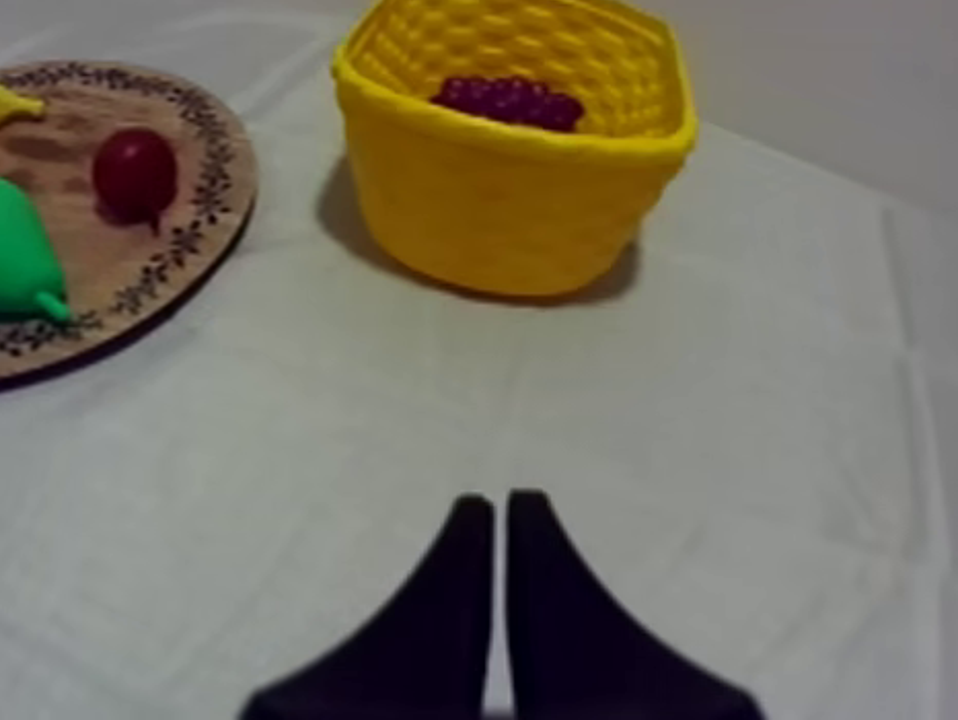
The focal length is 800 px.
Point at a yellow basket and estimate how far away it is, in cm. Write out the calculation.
Position in the image: (506, 204)
Opposite edges: (334, 64), (661, 192)
Apparent size = √((661 − 334)² + (192 − 64)²) = 351 px
Real size ≈ 16.4 cm
Depth = focal length × real size ÷ apparent size = 800 × 16.4 ÷ 351 = 37.4 cm
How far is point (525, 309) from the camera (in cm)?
41.1
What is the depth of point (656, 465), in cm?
35.6
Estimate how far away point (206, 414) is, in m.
0.318
